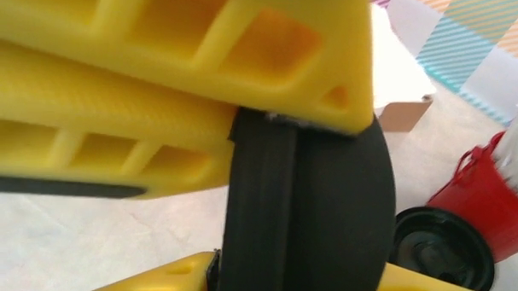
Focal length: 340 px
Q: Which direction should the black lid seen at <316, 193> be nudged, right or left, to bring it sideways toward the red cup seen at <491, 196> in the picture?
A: right
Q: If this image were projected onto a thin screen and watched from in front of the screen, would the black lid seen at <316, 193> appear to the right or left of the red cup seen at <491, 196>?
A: left
